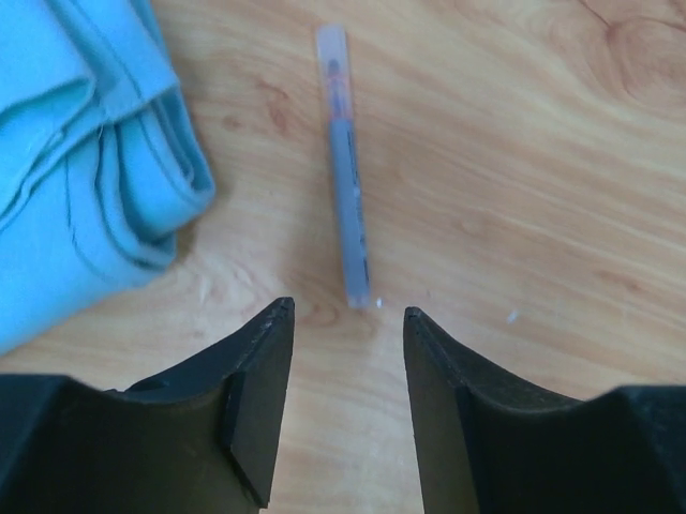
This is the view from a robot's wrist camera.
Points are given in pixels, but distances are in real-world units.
<question>Report the point-to-point distance between the spot at pixel [494, 63] and the spot at pixel [619, 276].</question>
<answer>~11.8 centimetres</answer>
<question>How far away from the viewer does the spot at pixel [408, 485] sit?</question>
<answer>~20.3 centimetres</answer>
<question>Guess how far the spot at pixel [266, 442] is from the lens.</question>
<answer>~10.7 centimetres</answer>
<question>Depth estimate for the spot at pixel [217, 61], please.</question>
<answer>~18.0 centimetres</answer>
<question>Which one is more distant from the lens: the spot at pixel [104, 238] or the spot at pixel [553, 101]?</question>
<answer>the spot at pixel [553, 101]</answer>
